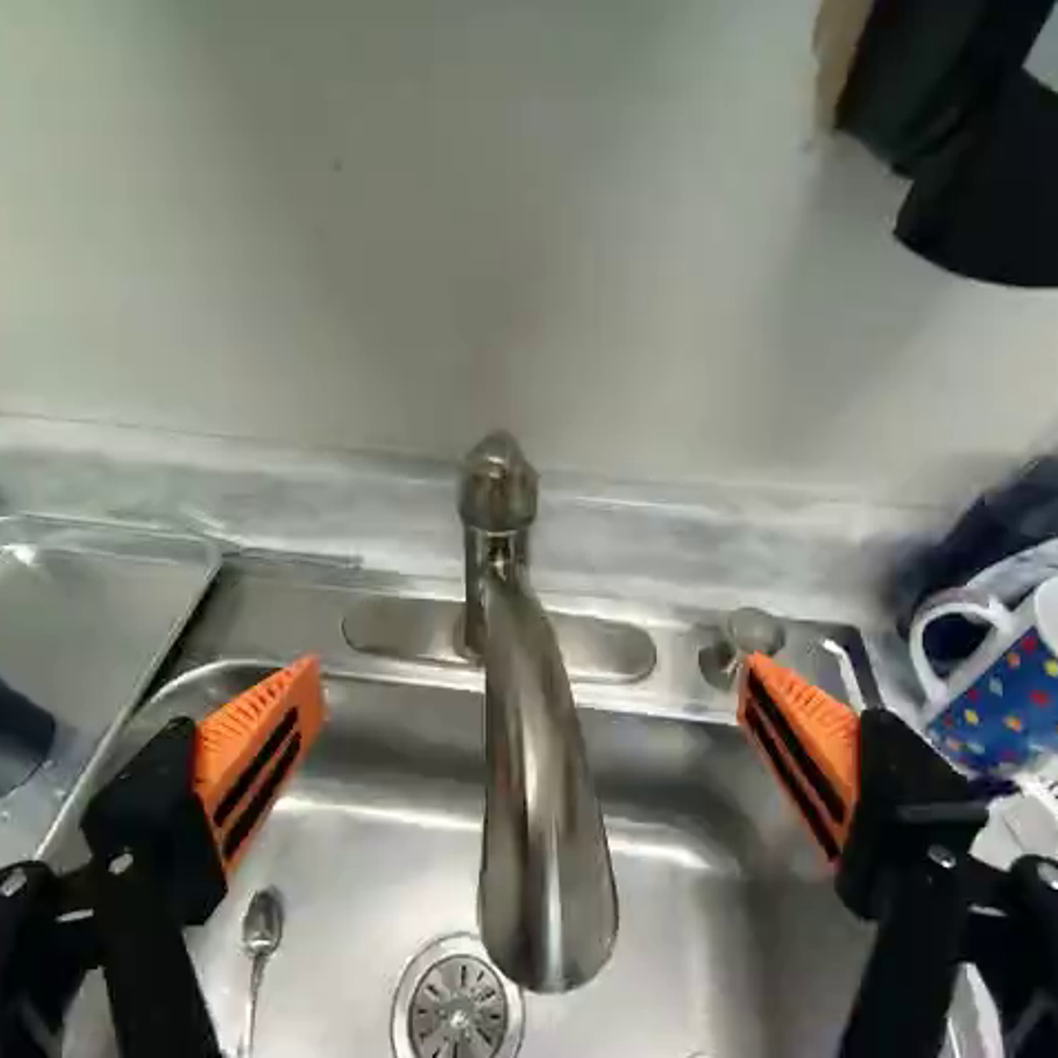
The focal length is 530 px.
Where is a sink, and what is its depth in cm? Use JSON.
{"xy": [662, 770], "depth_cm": 48.1}
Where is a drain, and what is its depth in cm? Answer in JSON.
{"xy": [460, 1005], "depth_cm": 46.3}
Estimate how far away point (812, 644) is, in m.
0.46
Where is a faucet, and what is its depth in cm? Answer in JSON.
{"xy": [546, 817], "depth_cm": 18.0}
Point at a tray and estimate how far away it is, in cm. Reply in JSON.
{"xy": [100, 573], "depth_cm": 47.5}
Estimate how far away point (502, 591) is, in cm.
26.4
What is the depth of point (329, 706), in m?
0.46
